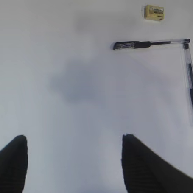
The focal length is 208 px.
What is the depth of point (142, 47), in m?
0.363
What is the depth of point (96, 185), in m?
0.317
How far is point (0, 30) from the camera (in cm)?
31.8
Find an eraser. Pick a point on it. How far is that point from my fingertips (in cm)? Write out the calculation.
Where the fingertips would meet: at (75, 149), depth: about 12.0 cm
Eraser: at (154, 12), depth: about 36.9 cm
Forward = object depth - fingertip depth = 36.9 - 12.0 = 24.9 cm
Right of the fingertips: about 14.3 cm
Down from the fingertips: about -17.7 cm
Straight-line distance = sqrt(forward^2 + right^2 + down^2) = sqrt(24.9^2 + 14.3^2 + (-17.7)^2) = 33.7 cm
